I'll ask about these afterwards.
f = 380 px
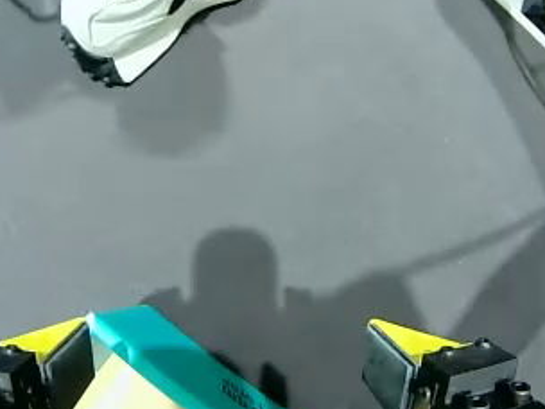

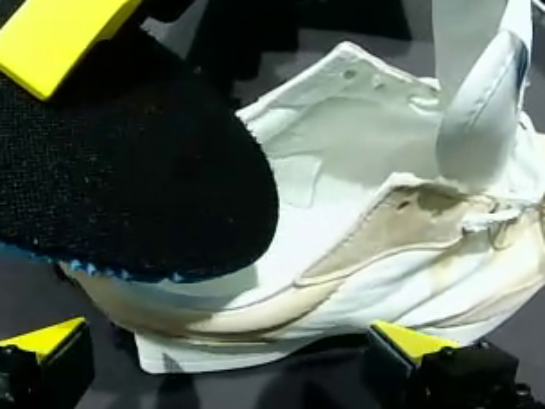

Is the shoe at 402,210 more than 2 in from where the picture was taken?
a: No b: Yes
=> b: Yes
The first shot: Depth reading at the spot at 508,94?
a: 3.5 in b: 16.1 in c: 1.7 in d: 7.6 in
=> b: 16.1 in
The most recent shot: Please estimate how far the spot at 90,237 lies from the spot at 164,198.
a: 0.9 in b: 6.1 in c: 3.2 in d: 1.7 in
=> a: 0.9 in
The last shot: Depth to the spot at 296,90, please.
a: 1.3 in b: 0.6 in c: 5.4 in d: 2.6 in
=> c: 5.4 in
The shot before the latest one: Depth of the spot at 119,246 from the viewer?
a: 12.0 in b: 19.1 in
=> a: 12.0 in
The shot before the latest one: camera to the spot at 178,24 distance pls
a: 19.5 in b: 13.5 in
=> b: 13.5 in
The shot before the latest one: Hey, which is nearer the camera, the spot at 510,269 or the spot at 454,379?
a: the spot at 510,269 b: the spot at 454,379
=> b: the spot at 454,379
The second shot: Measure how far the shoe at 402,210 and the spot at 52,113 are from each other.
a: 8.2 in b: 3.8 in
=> b: 3.8 in
